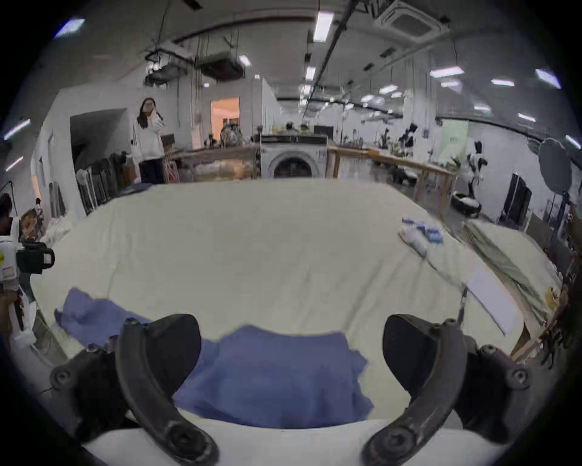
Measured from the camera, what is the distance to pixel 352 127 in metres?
6.67

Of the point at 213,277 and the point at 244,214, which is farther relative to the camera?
the point at 244,214

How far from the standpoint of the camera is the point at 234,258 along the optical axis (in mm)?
398

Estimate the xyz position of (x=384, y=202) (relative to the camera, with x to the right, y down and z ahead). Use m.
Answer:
(0.451, -0.147, 0.745)

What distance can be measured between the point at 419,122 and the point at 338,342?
7.23m

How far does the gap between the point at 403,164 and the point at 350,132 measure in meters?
6.90

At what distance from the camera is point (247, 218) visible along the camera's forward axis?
57.3cm

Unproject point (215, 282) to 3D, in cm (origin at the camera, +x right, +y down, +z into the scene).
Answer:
(-15.9, 10.5, 33.1)

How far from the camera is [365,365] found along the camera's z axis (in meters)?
0.19

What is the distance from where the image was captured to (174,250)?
40.9 cm

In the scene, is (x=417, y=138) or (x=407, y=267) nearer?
(x=407, y=267)

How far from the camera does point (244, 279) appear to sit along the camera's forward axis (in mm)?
345

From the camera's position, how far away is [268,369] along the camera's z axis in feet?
0.63

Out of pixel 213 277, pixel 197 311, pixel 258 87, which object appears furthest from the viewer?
pixel 258 87

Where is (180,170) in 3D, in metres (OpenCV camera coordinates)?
(-3.422, -1.925, 4.399)

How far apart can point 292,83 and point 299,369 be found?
9111 millimetres

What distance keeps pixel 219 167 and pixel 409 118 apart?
21.552 feet

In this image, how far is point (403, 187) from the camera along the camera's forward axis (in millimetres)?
3512

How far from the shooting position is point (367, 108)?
19.840ft

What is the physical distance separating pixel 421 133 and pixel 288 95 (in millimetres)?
5895

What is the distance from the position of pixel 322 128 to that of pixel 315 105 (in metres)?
1.19

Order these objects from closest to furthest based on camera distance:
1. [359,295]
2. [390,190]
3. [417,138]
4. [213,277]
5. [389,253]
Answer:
1. [359,295]
2. [213,277]
3. [389,253]
4. [390,190]
5. [417,138]

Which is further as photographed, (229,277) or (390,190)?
(390,190)
